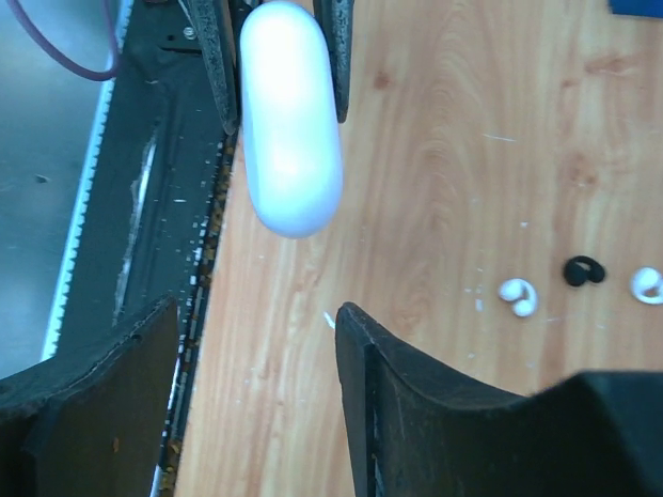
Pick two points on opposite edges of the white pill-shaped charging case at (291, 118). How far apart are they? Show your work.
True span: about 2.4 cm
Endpoints: (243, 123), (335, 114)
Span in pixels = sqrt((335 - 243)^2 + (123 - 114)^2) = 92 px
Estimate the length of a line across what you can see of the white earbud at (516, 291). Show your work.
True span: about 2.9 cm
Endpoints: (507, 280), (533, 311)
Span in pixels = sqrt((533 - 507)^2 + (311 - 280)^2) = 40 px
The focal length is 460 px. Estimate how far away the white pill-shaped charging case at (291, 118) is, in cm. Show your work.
Depth = focal length * true span / span in pixels = 460 * 2.4 / 92 = 12.0 cm
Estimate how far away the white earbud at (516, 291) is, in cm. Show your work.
Depth = focal length * true span / span in pixels = 460 * 2.9 / 40 = 33.4 cm
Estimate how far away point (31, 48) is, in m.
0.457
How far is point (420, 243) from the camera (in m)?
0.360
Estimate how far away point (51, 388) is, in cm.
7.8
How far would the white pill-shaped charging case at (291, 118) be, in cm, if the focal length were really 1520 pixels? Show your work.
Depth = focal length * true span / span in pixels = 1520 * 2.4 / 92 = 39.7 cm
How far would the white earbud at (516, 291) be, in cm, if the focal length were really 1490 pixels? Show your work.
Depth = focal length * true span / span in pixels = 1490 * 2.9 / 40 = 108.0 cm
